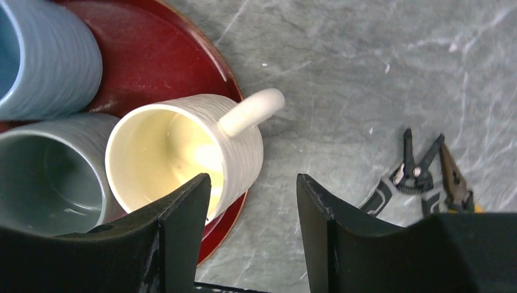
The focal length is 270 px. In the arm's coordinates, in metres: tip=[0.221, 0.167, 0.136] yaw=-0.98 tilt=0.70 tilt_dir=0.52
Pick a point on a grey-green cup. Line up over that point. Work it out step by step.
Grey-green cup: at (58, 201)
Spot straight below the gripper: (252, 158)
Gap right in the picture ≈ -0.180 m
Gap up in the picture ≈ -0.047 m
Picture right, in the arm's axes = (cos(yaw), sin(yaw)) = (cos(-0.98), sin(-0.98)) = (0.557, -0.830)
Picture up, in the arm's axes = (-sin(yaw), cos(yaw)) = (0.830, 0.557)
Move = gap right * picture right + gap up * picture up = -0.180 * (0.557, -0.830) + (-0.047) * (0.830, 0.557) = (-0.139, 0.123) m
Target = tip + move = (0.221, 0.167) + (-0.139, 0.123) = (0.082, 0.290) m
Distance to move = sqrt((-0.139)^2 + 0.123^2) = 0.186 m
Lined up before moving (within 0.02 m)? 0.186 >= 0.02, so no
